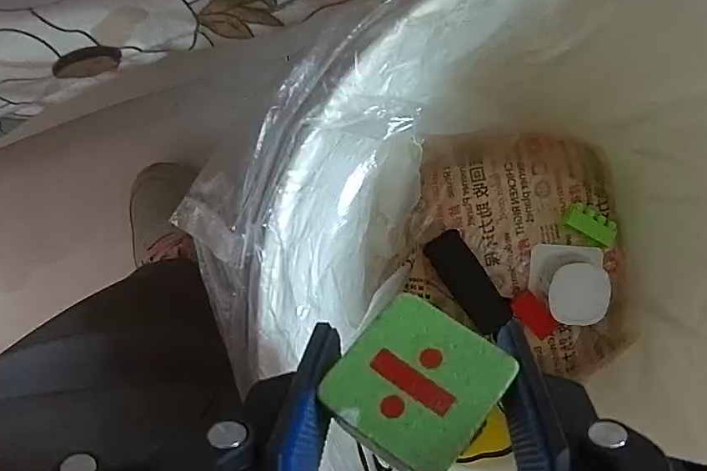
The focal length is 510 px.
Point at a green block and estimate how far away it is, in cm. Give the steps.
Position in the image: (418, 393)
Endpoints: (354, 344), (478, 429)
Span in the image = sqrt((478 - 354)^2 + (429 - 344)^2) = 150 px
Actual span ≈ 2.8 cm
Distance = focal length * actual span / span in the image = 510 * 2.8 / 150 = 9.5 cm
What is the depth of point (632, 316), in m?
0.360
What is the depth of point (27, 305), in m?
0.420
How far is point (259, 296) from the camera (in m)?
0.131
